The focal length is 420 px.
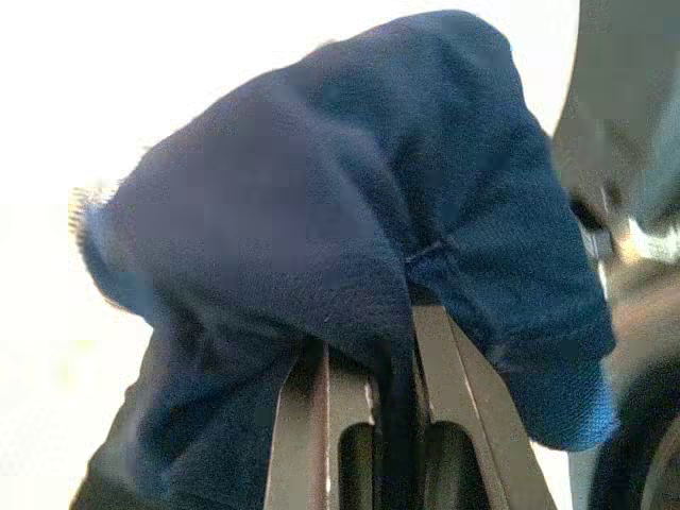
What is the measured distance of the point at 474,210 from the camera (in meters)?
0.101

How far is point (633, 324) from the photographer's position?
0.251 metres

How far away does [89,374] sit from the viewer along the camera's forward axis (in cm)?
27.8

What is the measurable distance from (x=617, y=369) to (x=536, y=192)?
224 millimetres

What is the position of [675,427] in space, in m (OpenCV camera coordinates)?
(0.196, 0.101, 0.239)

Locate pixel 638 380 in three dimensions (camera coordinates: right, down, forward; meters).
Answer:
(0.180, 0.076, 0.247)

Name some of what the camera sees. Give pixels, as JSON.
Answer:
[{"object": "navy cloth", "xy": [351, 244]}]

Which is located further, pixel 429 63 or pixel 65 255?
pixel 65 255

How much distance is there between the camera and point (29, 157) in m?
0.284

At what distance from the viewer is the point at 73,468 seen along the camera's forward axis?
253 mm

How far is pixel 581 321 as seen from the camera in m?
0.092

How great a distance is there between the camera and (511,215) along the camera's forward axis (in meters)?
0.098

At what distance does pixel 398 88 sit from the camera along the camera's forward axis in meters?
0.106

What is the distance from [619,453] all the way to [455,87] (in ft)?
0.910

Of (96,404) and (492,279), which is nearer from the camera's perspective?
(492,279)

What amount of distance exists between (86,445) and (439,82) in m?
0.292
